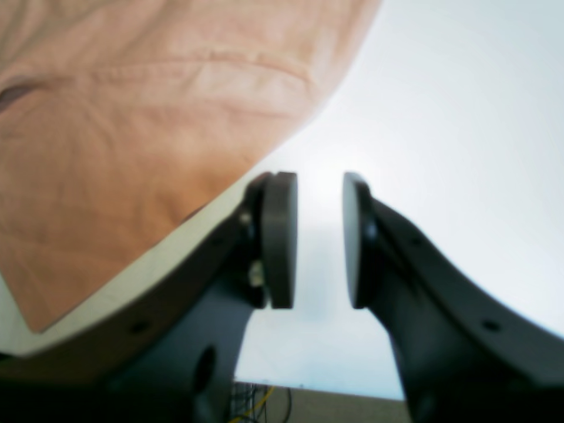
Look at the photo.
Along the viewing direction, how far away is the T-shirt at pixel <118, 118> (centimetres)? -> The T-shirt at pixel <118, 118> sits about 20.3 cm away.
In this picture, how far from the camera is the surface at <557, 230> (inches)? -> Looks like 5.9 in.
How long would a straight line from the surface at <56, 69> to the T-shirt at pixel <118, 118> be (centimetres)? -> About 5.3 cm.
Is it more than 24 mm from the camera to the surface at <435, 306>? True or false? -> True
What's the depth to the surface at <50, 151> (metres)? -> It's about 0.211 m away.
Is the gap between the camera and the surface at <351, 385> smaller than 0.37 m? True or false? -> True
